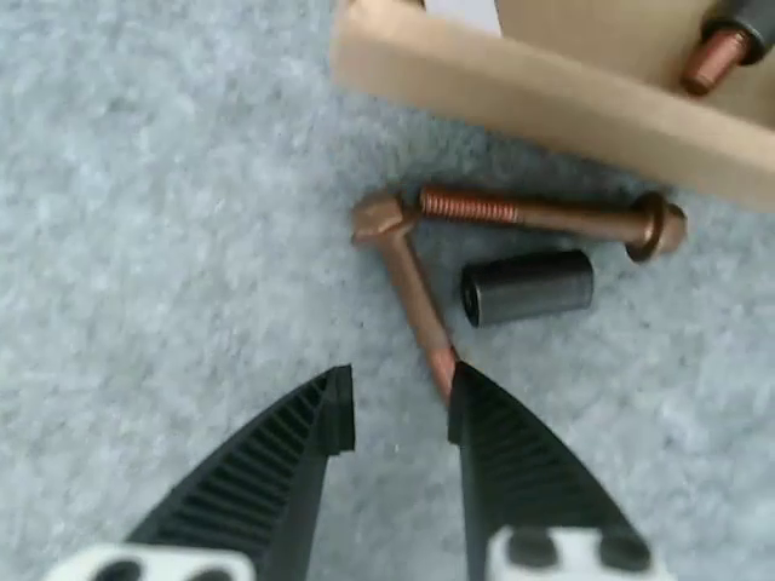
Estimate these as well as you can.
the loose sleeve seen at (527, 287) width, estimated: 2 cm
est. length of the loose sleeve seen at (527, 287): 4 cm
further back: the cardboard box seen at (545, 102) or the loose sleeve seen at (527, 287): The loose sleeve
